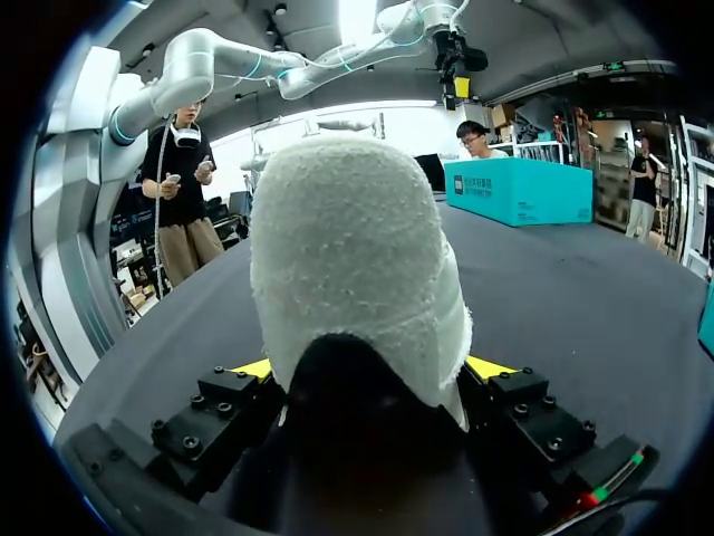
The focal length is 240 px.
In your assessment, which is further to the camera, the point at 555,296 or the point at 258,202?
the point at 555,296

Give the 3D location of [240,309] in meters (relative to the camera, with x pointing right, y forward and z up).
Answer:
(-0.143, 0.219, -0.037)

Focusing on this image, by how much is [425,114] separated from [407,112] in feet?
1.23

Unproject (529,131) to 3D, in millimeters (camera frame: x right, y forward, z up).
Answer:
(2431, 2572, 2258)

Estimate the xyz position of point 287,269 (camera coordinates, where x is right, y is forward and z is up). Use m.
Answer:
(-0.024, 0.061, 0.001)

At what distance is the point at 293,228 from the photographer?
58 millimetres

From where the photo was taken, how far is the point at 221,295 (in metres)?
0.26

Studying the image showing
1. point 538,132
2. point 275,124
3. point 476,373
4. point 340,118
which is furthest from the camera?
point 538,132

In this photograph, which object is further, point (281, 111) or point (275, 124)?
point (281, 111)

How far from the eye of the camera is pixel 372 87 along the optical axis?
369.6 centimetres

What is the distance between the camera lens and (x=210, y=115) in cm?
340.5

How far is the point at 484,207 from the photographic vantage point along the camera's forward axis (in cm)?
49.5

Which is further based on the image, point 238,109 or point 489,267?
point 238,109

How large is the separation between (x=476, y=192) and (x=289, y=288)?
57.5 cm

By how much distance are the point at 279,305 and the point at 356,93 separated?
17.170 feet

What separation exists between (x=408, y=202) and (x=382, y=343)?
39 mm

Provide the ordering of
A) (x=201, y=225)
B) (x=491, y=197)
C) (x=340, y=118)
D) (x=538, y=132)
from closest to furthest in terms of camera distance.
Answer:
(x=491, y=197) → (x=201, y=225) → (x=340, y=118) → (x=538, y=132)

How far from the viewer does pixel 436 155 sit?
125.7cm

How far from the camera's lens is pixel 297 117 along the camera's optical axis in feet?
12.59

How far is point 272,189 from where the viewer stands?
0.187 ft

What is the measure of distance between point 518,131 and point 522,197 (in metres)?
3.96

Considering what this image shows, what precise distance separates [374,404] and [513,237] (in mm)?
380

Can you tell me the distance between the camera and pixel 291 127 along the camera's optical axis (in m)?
3.82
